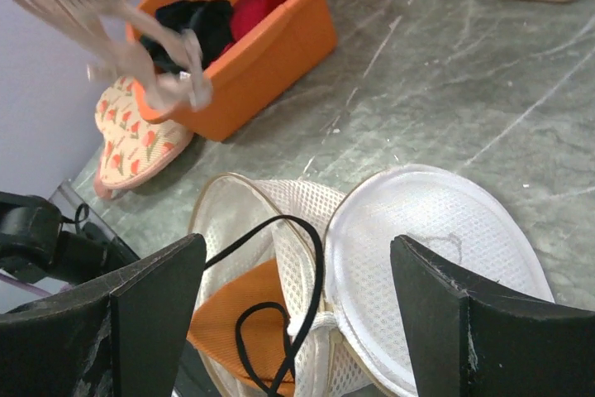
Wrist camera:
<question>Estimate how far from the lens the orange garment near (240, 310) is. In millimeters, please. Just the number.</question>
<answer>266</answer>
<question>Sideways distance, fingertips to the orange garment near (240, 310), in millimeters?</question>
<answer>left by 47</answer>
